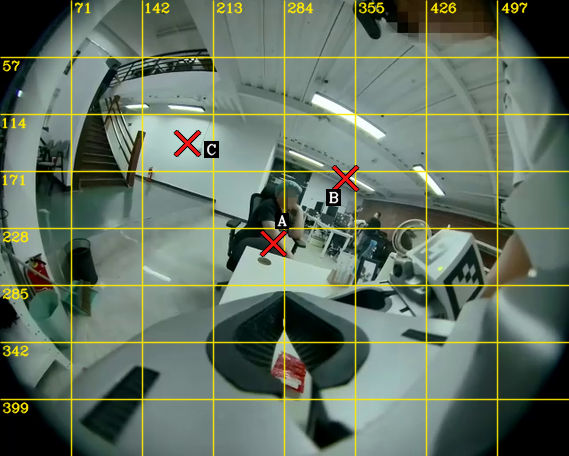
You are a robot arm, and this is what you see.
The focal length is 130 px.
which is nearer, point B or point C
point C
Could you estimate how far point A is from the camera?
approximately 0.94 m
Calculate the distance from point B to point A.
approximately 4.63 m
